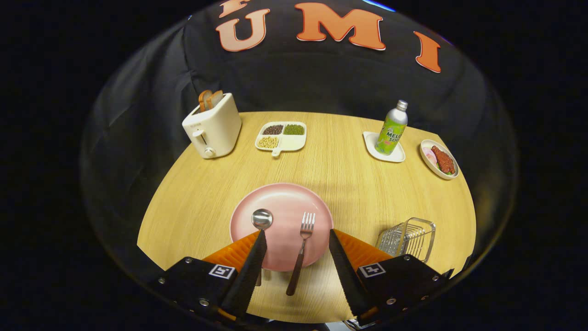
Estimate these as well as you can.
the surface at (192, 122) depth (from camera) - 12.1in
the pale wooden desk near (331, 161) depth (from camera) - 16.1in
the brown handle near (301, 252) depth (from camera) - 9.4in
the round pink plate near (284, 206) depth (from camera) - 12.2in
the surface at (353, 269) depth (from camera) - 2.8in
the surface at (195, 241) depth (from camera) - 10.1in
